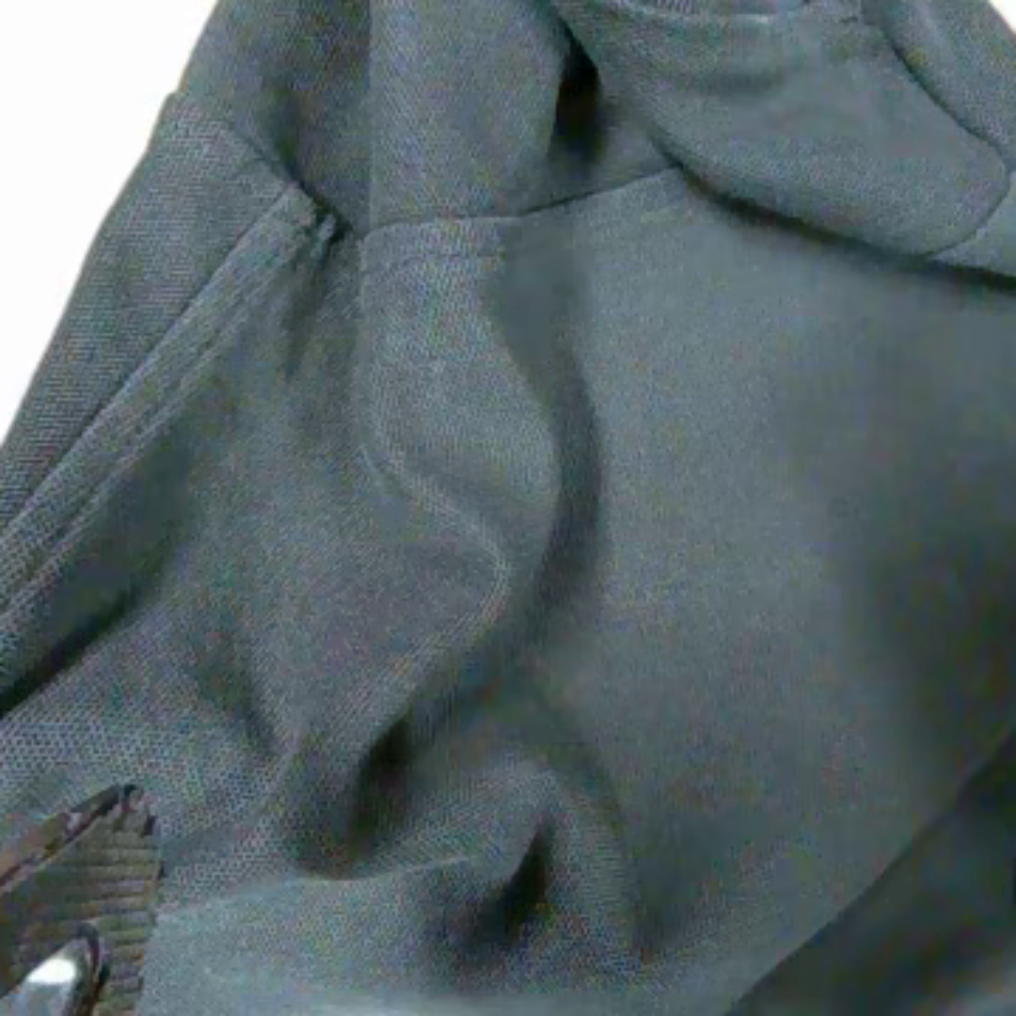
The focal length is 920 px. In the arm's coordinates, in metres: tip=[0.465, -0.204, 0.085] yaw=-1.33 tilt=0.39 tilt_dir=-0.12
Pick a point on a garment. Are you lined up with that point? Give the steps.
Garment: pixel (754, 438)
Going straight down, the gripper lands at: (527, 633)
Offset right in the image ≈ 0.047 m
Offset up in the image ≈ 0.040 m
Image right, in the arm's axes = (cos(yaw), sin(yaw)) = (cos(-1.33), sin(-1.33)) = (0.238, -0.971)
Image up, in the arm's axes = (-sin(yaw), cos(yaw)) = (0.971, 0.238)
Move = offset right × image right + offset up × image up = 0.047 × (0.238, -0.971) + 0.040 × (0.971, 0.238) = (0.050, -0.036) m
New position = tip + move = (0.465, -0.204) + (0.050, -0.036) = (0.515, -0.240) m
Distance to move = √(0.050² + (-0.036)²) = 0.062 m
Lined up (within 0.02 m)? 0.062 ≥ 0.02, so no
